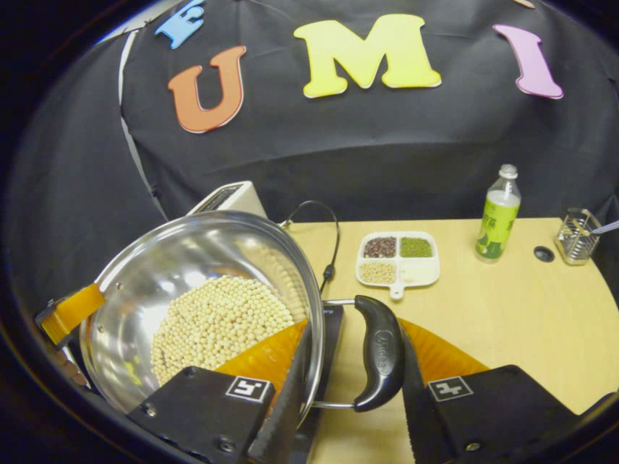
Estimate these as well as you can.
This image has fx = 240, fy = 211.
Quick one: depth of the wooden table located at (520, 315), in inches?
9.3 in

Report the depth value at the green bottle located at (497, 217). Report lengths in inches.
11.5 in

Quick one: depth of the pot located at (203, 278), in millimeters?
259 mm

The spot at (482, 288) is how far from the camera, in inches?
12.3 in

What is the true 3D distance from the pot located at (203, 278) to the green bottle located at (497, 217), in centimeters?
45.4 cm

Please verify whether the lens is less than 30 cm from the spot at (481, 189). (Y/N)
N

